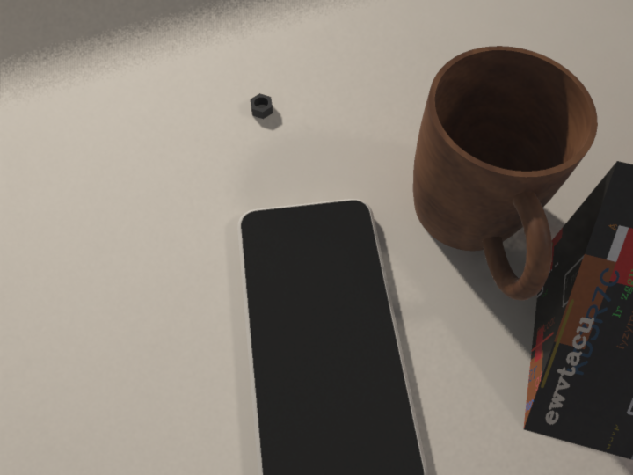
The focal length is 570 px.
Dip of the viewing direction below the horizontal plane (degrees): 62
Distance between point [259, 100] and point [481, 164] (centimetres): 16.3
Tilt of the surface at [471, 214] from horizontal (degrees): 87
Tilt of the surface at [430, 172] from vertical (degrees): 2
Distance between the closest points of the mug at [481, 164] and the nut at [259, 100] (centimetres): 9.6
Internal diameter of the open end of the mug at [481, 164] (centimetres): 6.8
